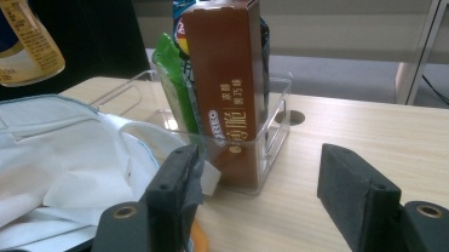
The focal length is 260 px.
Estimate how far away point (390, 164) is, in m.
0.325
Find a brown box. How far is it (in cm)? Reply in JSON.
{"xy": [222, 29], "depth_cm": 20.2}
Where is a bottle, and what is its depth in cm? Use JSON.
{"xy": [21, 57], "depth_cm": 23.0}
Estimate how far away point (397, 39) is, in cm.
130.1
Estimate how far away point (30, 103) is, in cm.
23.0
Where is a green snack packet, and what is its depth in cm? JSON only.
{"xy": [165, 56], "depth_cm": 27.4}
